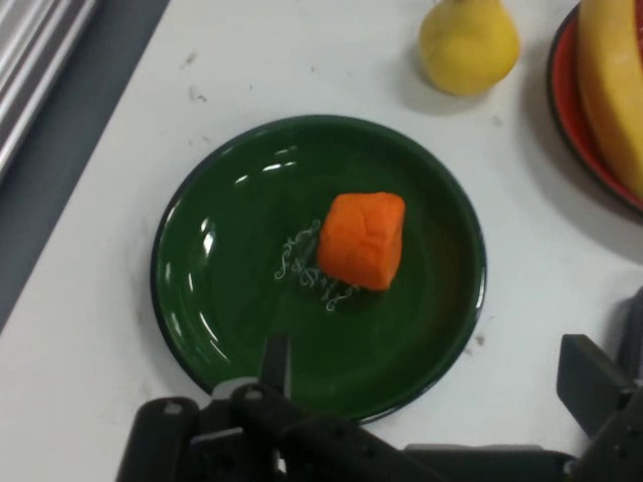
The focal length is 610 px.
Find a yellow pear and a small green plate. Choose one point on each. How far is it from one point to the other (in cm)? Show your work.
Yellow pear: pixel (469, 42), depth ≈ 43.6 cm
Small green plate: pixel (237, 280), depth ≈ 43.0 cm
Gap across the image ≈ 23.7 cm
Depth gap = 43.6 − 43.0 = 0.6 cm
Total distance = √(gap across the image² + depth gap²) = √(23.7² + 0.6²) = 23.7 cm
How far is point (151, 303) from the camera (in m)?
0.432
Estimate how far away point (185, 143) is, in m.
0.486
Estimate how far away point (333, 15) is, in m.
0.531
